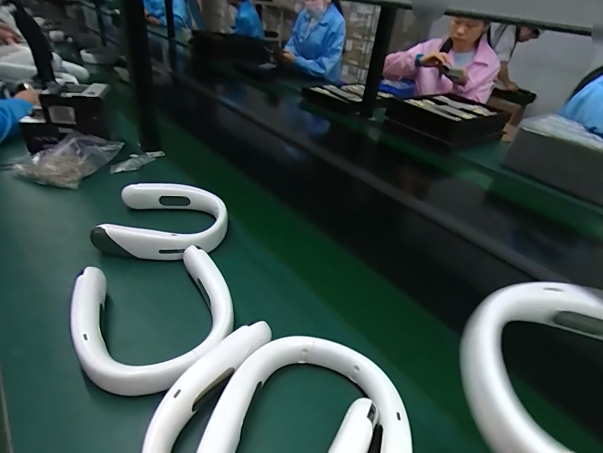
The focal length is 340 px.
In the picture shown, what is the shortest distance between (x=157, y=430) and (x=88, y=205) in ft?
1.618

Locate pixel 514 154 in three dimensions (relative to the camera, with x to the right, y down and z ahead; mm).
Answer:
(730, -246, 1153)

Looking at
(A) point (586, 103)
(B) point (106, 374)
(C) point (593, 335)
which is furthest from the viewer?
(A) point (586, 103)

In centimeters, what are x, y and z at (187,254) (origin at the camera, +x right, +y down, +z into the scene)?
(-17.7, 4.4, 52.2)

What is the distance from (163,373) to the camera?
0.371 metres

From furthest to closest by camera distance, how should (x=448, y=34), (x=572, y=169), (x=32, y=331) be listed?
(x=448, y=34) > (x=572, y=169) > (x=32, y=331)

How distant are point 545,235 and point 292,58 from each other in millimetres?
1603

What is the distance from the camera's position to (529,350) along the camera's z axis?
201.5 cm

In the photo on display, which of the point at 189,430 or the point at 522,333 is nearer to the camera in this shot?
the point at 189,430

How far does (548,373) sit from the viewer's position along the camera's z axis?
1941mm

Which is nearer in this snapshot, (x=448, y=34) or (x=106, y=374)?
(x=106, y=374)

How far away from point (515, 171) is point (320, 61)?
4.345 ft

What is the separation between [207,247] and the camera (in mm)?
584

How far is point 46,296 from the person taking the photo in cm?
48.4

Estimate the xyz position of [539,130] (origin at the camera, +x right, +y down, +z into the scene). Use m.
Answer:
(0.749, -0.303, 1.057)

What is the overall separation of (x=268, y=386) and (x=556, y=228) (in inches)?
49.97

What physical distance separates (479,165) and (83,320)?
1.375 m

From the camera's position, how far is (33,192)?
2.247 ft

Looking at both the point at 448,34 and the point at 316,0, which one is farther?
the point at 316,0

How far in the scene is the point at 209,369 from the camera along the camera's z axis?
37.0 centimetres

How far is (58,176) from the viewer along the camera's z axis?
69.7 cm

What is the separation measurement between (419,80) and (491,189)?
85.3cm

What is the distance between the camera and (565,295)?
320mm
